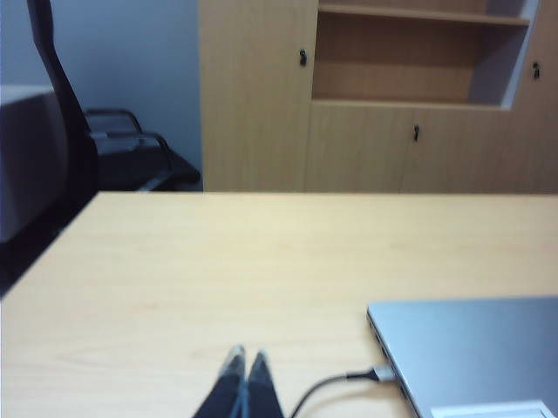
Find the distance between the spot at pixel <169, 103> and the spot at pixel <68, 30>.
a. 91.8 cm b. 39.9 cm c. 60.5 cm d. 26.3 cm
c.
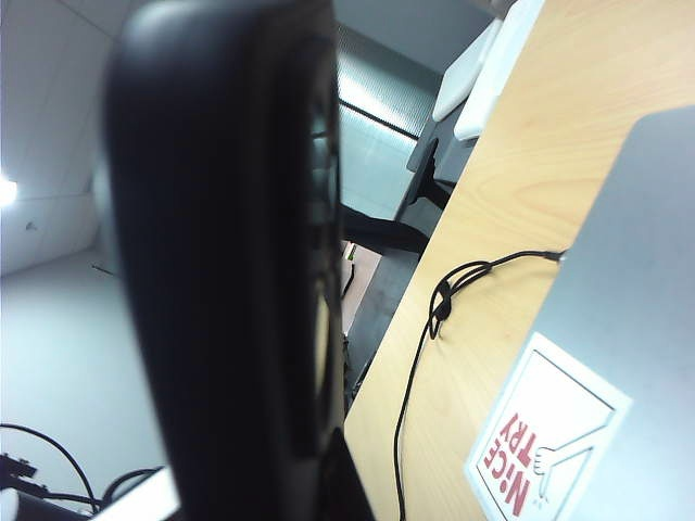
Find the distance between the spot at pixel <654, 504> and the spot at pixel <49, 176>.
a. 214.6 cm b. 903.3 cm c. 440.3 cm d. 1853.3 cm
c.
